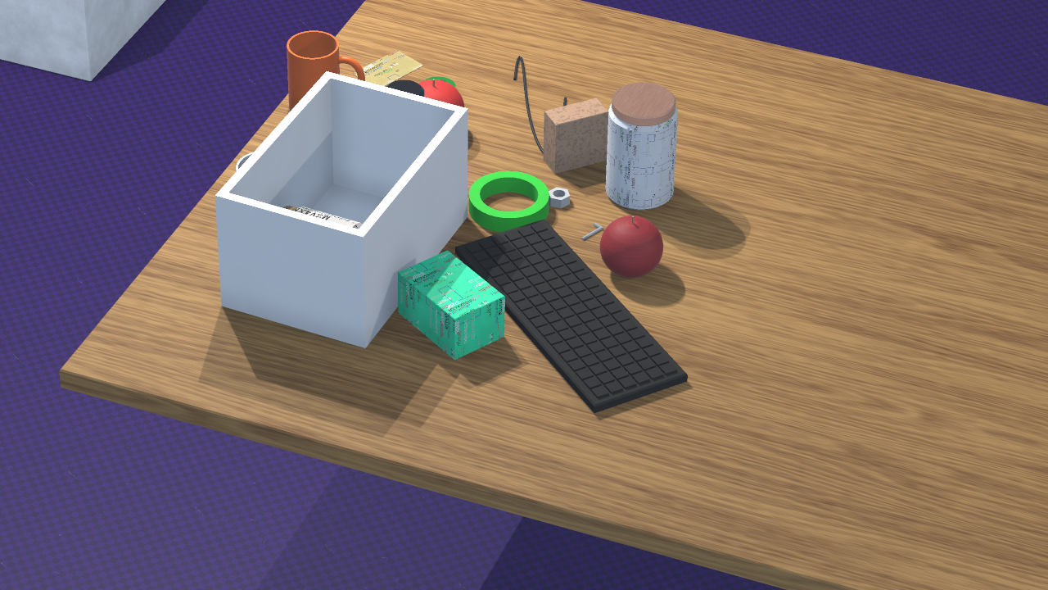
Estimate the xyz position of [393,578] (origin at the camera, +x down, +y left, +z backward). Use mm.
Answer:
(415, 192, -4452)

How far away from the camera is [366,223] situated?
11.935 ft

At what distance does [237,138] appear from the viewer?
17.506 feet

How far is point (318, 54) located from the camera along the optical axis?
4120 millimetres

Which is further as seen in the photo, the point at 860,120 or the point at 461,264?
the point at 860,120

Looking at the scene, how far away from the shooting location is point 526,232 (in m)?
3.885

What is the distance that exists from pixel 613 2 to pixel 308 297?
211.5 cm

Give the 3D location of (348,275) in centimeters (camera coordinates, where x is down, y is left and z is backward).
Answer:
(-2.3, 21.2, -366.2)

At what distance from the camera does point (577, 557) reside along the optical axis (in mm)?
4494

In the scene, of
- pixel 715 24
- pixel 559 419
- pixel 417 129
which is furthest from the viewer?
pixel 715 24

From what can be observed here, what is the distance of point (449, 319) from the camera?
3677mm

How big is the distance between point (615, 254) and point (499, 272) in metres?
0.148

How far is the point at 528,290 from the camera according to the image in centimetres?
378.9

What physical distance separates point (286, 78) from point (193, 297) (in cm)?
173.8

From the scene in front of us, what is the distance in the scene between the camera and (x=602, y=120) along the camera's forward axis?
3.997 meters

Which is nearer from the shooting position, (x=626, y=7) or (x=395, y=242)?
(x=395, y=242)

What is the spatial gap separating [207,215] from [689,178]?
0.638m
